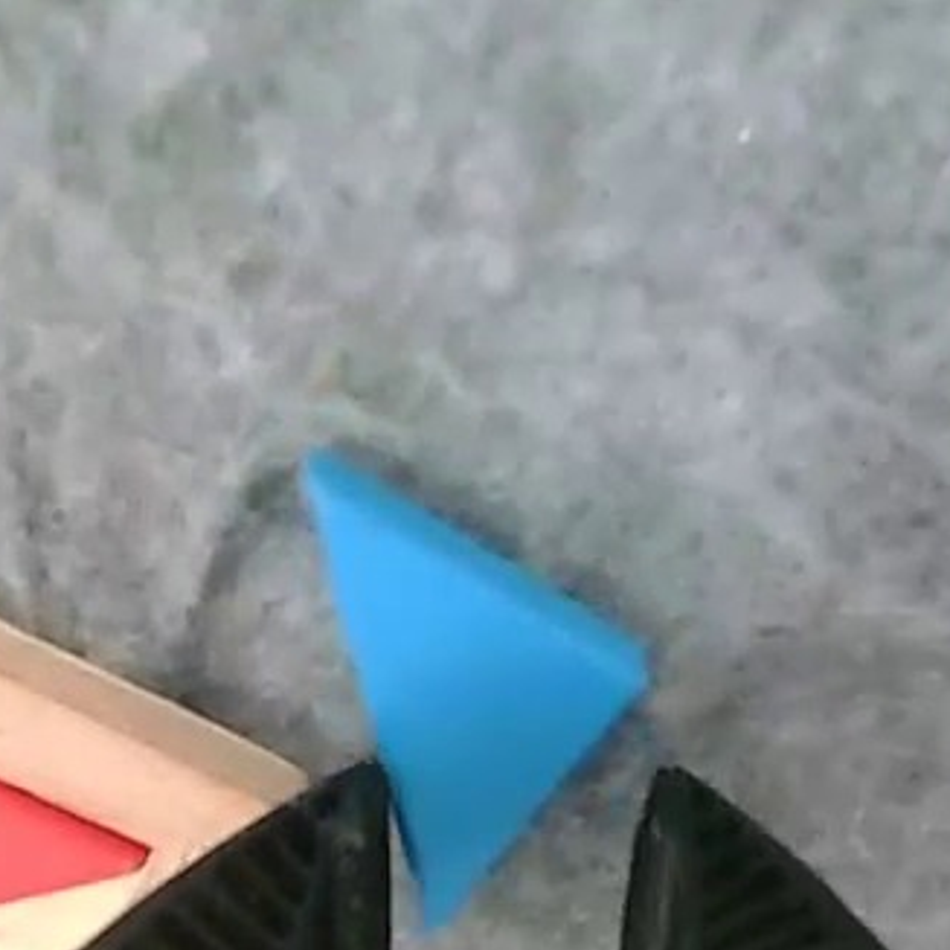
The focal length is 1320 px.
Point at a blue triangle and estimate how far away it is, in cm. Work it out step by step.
Location: (492, 675)
Edge pixels: (363, 693), (609, 623)
Apparent size = √((609 - 363)² + (693 - 623)²) = 256 px
Actual size ≈ 2.4 cm
Distance = focal length · actual size / apparent size = 1320 · 2.4 / 256 = 12.4 cm
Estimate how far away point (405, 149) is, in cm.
11.1
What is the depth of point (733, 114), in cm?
11.0
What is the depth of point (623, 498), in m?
0.123
